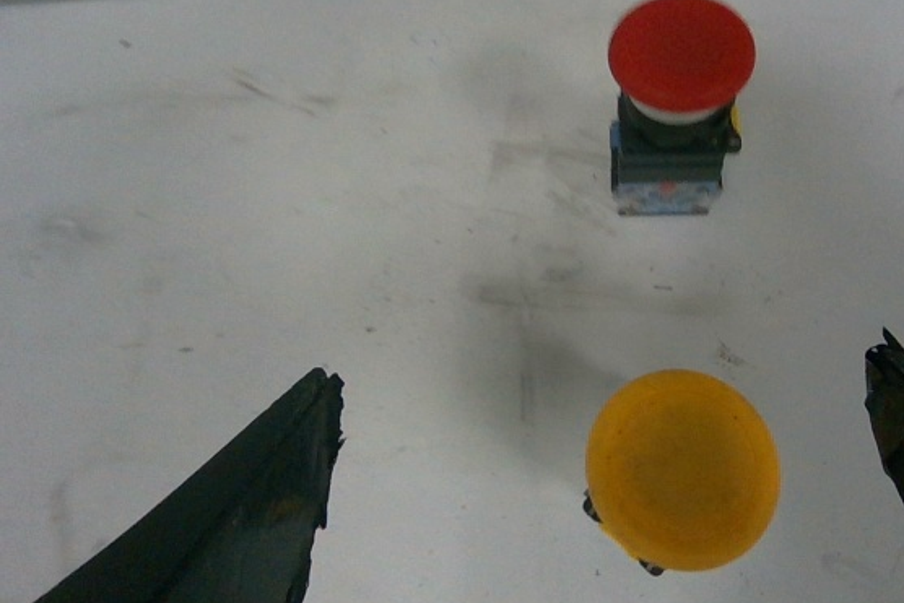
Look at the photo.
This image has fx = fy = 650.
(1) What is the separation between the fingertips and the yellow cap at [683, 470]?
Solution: 4.4cm.
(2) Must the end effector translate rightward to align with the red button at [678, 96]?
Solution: Yes.
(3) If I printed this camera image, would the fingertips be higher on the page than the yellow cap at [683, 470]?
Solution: Yes.
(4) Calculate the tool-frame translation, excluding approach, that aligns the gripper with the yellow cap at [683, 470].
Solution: 2.4cm right / 3.5cm down.
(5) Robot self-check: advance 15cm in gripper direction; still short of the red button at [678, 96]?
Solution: No.
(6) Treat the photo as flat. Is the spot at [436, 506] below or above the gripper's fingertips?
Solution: Below.
